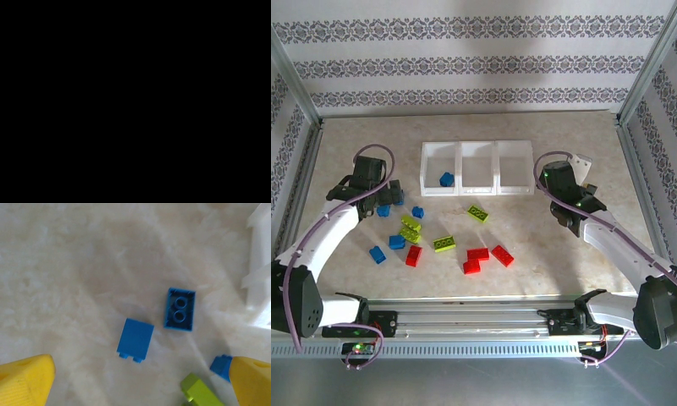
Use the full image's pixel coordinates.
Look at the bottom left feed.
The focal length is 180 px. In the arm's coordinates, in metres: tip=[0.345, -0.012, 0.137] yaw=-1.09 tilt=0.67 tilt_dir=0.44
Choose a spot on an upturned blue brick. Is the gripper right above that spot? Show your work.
Upturned blue brick: pixel (180, 308)
Where the gripper would land: (139, 351)
Gap right in the picture: about 0.049 m
Gap up in the picture: about 0.049 m
Picture right, in the arm's axes = (cos(yaw), sin(yaw)) = (cos(-1.09), sin(-1.09)) = (0.462, -0.887)
Picture up, in the arm's axes = (-sin(yaw), cos(yaw)) = (0.887, 0.462)
Move = gap right * picture right + gap up * picture up = 0.049 * (0.462, -0.887) + 0.049 * (0.887, 0.462) = (0.066, -0.021) m
New position = tip + move = (0.345, -0.012) + (0.066, -0.021) = (0.411, -0.033) m
Length of the move = sqrt(0.066^2 + (-0.021)^2) = 0.069 m
Lined up (within 0.02 m)? 0.069 >= 0.02, so no
